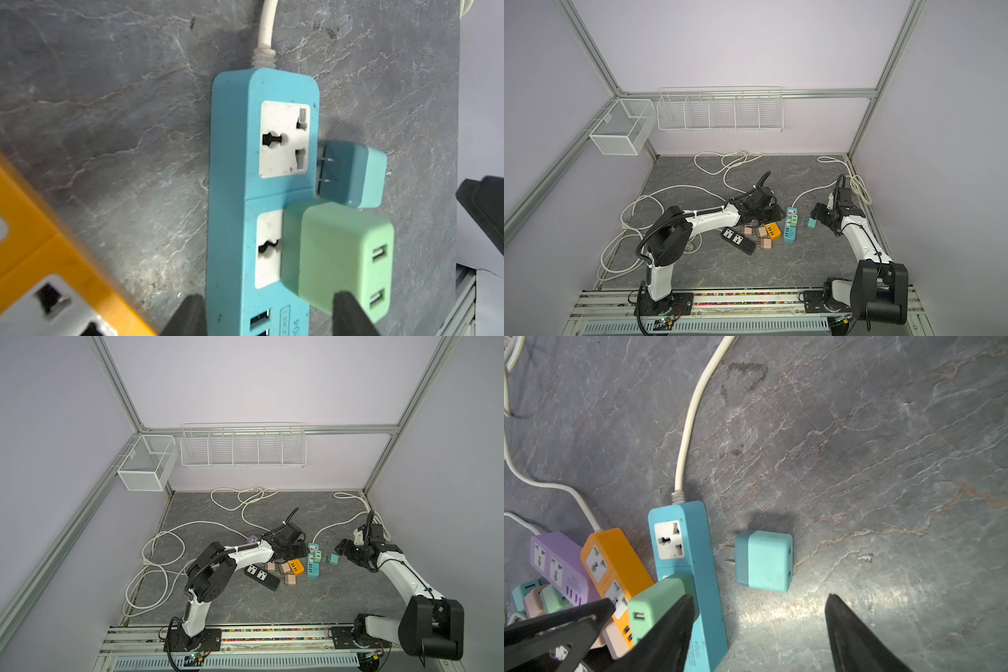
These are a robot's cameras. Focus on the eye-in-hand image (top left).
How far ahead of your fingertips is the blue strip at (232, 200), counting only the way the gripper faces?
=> About 5.5 cm.
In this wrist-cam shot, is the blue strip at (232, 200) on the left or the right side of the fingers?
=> Left.
